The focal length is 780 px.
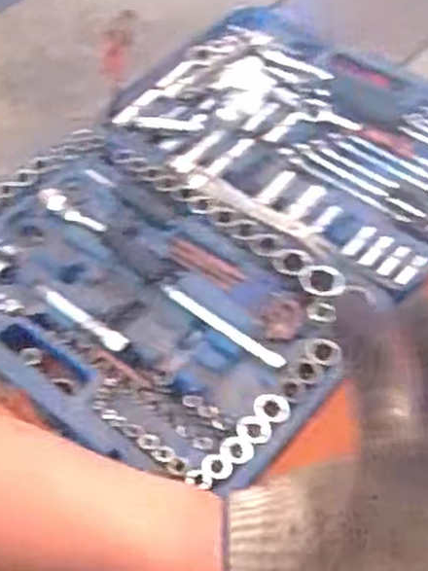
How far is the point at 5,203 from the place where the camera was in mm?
923

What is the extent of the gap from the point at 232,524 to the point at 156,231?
0.56 m

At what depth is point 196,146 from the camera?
99.0cm

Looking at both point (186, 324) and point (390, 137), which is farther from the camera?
point (390, 137)

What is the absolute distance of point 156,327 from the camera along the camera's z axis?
2.777 feet

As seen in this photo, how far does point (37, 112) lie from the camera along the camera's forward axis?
9.350 ft

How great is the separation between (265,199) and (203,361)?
257mm

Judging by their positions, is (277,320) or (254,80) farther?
(254,80)

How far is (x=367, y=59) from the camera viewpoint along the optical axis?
1.12 m

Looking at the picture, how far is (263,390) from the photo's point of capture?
0.77m

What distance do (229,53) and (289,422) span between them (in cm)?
59.5

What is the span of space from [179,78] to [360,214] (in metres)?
0.34

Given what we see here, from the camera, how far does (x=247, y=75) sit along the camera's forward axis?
3.531 feet

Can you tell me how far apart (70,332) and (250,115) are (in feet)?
1.39

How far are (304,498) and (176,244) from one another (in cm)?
54.6

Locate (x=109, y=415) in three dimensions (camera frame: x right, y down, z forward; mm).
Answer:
(-98, 122, 722)

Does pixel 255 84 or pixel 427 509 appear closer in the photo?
pixel 427 509

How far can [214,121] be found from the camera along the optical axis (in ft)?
3.42

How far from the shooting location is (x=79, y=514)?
410 millimetres

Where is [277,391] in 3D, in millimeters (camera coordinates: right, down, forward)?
(62, 104, 764)

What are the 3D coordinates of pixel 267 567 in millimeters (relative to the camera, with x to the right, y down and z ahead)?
(26, 134, 368)

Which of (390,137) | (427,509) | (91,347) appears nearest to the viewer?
(427,509)

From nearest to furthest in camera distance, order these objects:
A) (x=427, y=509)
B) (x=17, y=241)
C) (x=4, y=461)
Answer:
(x=427, y=509) → (x=4, y=461) → (x=17, y=241)
